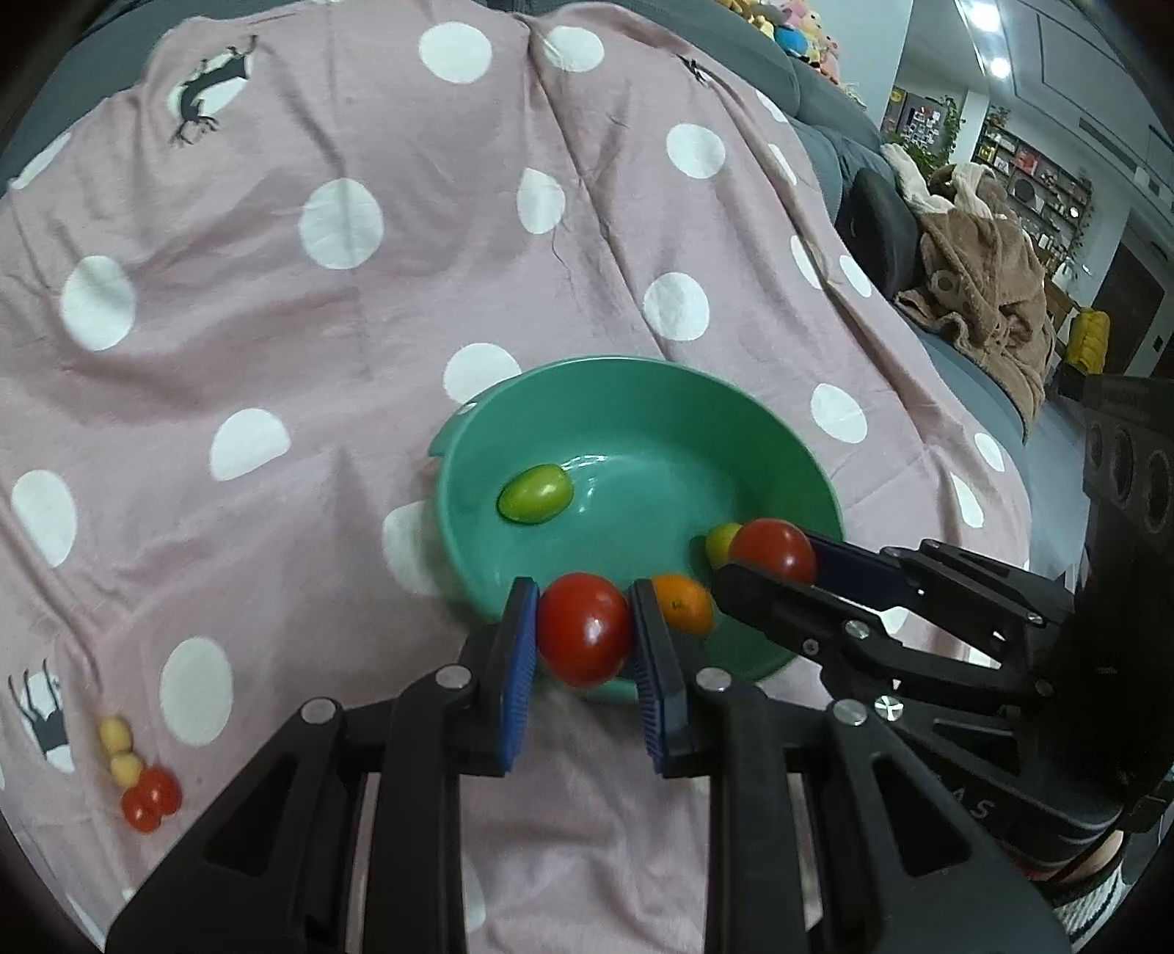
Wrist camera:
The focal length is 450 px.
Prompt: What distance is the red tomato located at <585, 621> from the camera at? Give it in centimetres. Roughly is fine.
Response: 10

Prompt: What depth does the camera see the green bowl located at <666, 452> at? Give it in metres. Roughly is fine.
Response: 0.31

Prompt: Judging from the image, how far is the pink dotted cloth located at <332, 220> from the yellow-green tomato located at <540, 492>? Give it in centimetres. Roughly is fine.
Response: 25

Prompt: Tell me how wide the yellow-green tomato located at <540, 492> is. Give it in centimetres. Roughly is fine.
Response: 3

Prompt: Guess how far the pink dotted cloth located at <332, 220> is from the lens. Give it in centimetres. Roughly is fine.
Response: 25

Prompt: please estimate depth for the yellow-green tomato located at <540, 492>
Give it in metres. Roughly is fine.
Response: 0.27

